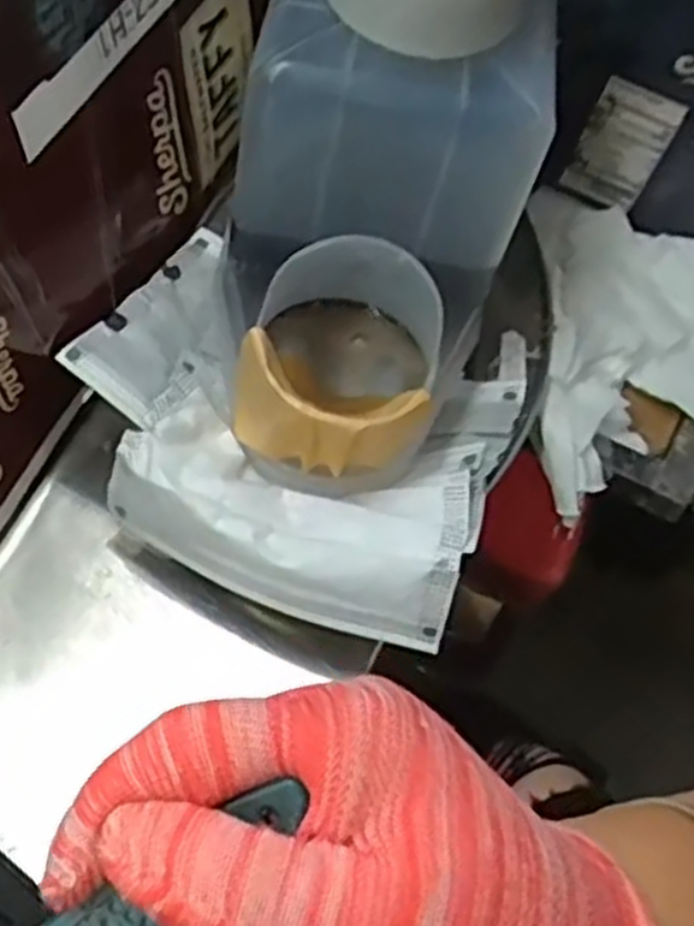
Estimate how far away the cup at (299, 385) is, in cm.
44.5
